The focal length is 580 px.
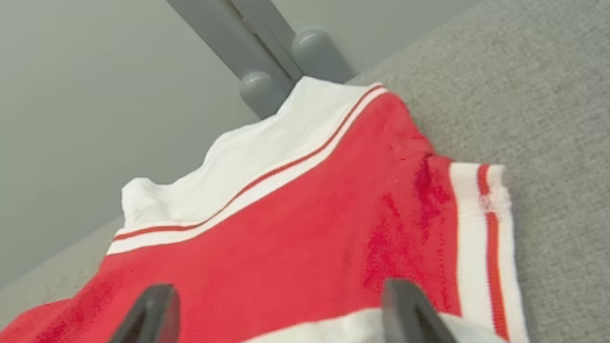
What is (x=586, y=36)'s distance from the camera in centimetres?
21.8

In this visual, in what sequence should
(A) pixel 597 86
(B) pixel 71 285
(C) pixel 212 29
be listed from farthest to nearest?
(C) pixel 212 29, (B) pixel 71 285, (A) pixel 597 86

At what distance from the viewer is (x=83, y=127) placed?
61.5 centimetres

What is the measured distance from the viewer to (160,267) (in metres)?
0.259

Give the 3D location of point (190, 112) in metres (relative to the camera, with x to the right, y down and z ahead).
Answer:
(-0.123, -0.062, 0.621)

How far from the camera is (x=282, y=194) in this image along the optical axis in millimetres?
243

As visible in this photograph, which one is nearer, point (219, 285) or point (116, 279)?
point (219, 285)

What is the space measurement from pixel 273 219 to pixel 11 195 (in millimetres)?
546

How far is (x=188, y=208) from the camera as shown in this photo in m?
0.288

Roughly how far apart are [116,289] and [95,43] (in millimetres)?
360

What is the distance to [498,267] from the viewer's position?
167 mm

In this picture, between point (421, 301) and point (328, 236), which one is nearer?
point (421, 301)

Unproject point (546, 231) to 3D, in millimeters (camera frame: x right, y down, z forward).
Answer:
(70, 18, 173)

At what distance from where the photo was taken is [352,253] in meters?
0.195

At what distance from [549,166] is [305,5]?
1.356 ft

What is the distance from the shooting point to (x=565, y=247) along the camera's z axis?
0.166 metres

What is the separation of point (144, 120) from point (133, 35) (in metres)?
0.099

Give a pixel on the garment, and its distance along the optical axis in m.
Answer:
(272, 266), 0.218 m
